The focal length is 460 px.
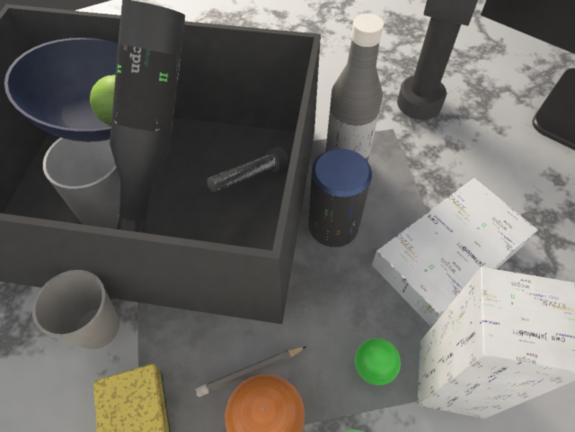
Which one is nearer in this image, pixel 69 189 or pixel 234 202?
pixel 69 189

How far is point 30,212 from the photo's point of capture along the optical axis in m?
0.614

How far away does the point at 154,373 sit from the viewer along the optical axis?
0.476 meters

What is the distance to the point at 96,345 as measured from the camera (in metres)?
0.507

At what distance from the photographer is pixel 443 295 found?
0.509 metres

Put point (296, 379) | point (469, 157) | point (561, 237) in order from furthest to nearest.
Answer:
point (469, 157)
point (561, 237)
point (296, 379)

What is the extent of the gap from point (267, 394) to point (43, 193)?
423 millimetres

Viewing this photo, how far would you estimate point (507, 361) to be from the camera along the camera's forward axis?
319mm

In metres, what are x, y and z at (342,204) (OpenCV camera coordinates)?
(0.060, -0.012, 0.498)

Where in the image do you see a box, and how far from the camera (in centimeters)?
[499, 344], 32.3 centimeters

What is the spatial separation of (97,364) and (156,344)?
0.221 ft

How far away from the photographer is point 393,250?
21.21 inches

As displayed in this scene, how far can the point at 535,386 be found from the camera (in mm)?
355

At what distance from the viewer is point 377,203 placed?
24.45 inches

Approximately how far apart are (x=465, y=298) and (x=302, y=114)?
238 millimetres

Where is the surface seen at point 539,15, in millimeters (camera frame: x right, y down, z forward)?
(356, -283, 649)

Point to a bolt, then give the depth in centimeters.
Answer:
[245,171], 59.3 centimeters

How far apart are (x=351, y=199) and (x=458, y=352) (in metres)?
0.188

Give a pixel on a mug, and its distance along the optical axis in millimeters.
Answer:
[84, 170], 607 millimeters

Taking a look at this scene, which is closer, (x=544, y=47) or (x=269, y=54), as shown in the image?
(x=269, y=54)
